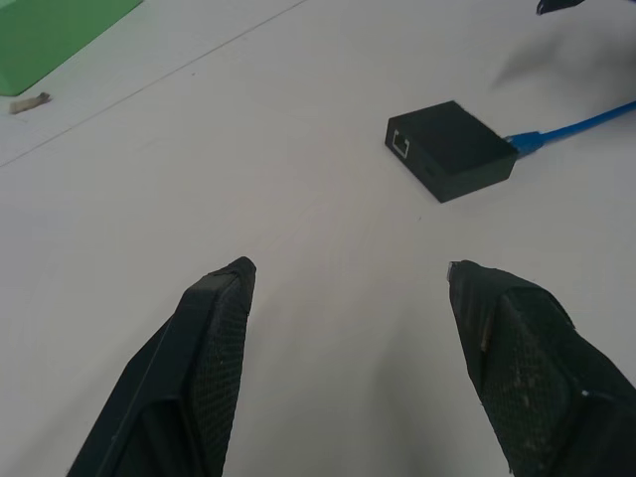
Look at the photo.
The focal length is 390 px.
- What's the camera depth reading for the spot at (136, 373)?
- Close to 6.3cm.
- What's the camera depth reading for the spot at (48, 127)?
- Close to 25.2cm.
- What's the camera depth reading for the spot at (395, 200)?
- Close to 20.0cm.
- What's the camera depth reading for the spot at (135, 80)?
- Close to 28.7cm.
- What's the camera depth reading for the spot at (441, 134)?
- Close to 20.5cm.
